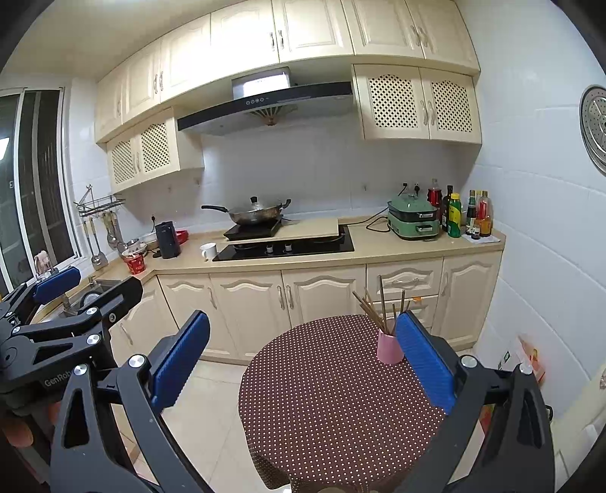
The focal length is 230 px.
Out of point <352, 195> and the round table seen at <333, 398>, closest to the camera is the round table seen at <333, 398>.
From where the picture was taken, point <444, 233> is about 115.9 centimeters away.
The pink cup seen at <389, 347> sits 52.6 centimeters from the camera.
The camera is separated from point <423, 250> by 100.3 centimeters.
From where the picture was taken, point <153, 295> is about 116.5 centimeters away.
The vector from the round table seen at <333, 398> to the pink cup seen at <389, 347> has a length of 18.9 centimeters.
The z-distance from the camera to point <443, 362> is 7.3 centimeters.
